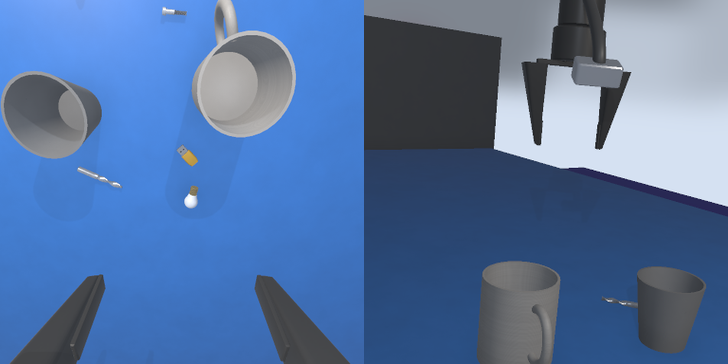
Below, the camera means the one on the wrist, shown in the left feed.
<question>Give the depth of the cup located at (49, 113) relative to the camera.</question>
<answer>About 27.9 cm.</answer>
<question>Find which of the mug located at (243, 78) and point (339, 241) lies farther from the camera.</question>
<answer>Point (339, 241).</answer>
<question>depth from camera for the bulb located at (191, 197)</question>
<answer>About 33.5 cm.</answer>
